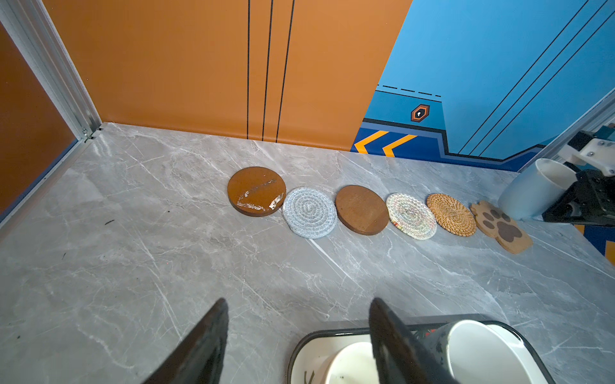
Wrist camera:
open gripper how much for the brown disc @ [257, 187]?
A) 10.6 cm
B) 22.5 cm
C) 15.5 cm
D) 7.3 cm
A
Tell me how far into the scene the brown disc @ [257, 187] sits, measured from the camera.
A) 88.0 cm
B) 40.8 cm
B
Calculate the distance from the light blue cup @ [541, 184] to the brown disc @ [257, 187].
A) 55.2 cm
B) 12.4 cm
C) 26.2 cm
A
